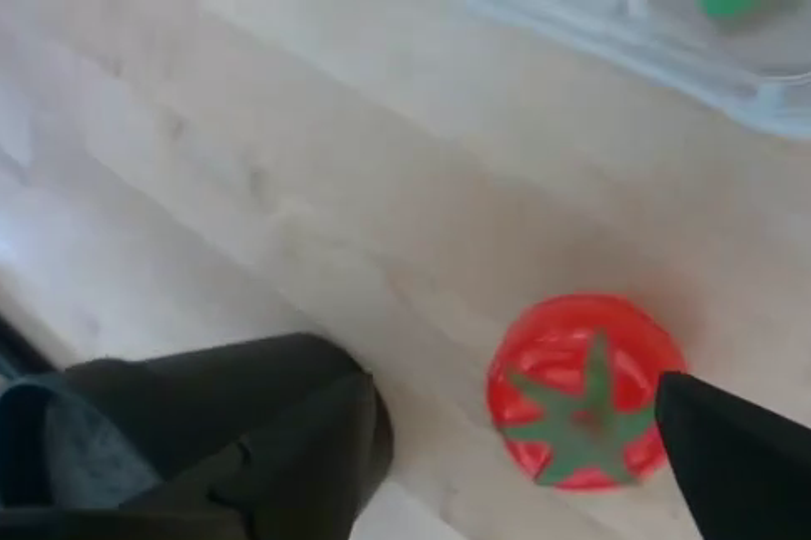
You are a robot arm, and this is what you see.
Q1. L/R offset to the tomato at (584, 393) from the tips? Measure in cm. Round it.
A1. right: 2

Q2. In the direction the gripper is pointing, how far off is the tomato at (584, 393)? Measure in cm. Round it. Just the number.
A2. 2

